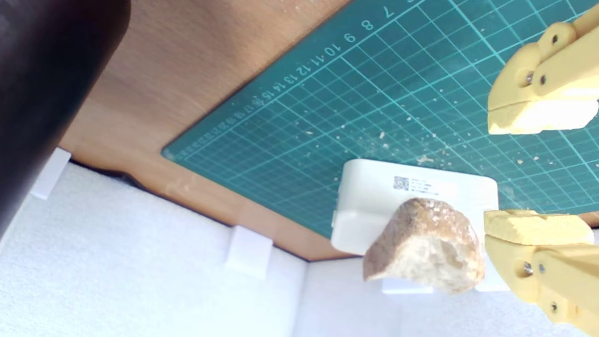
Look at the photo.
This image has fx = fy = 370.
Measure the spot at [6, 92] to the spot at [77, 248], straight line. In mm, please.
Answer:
399
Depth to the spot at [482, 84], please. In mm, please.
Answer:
250
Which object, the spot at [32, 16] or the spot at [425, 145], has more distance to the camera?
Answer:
spot at [425, 145]
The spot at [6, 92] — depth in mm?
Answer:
135
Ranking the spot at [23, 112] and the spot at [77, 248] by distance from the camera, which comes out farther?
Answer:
spot at [77, 248]
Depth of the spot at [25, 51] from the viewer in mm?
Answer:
141
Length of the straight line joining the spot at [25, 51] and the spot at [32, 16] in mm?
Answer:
14
